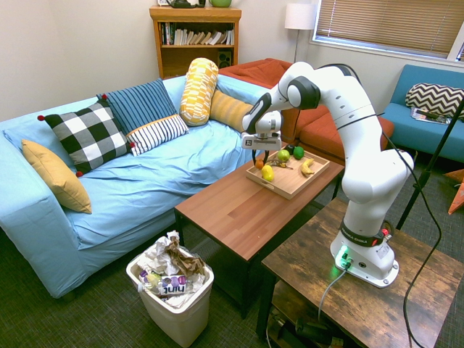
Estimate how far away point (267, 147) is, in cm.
143.1
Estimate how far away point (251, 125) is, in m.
1.219
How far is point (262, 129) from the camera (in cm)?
124.6
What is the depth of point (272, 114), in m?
1.255
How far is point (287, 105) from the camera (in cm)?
108.3
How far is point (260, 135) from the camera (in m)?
1.374
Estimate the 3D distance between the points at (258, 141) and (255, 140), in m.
0.015
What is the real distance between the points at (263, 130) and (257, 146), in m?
0.190
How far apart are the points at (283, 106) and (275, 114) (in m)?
0.162
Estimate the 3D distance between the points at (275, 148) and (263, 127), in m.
0.214
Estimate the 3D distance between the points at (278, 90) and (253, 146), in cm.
40.9
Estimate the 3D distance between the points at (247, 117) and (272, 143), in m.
0.242
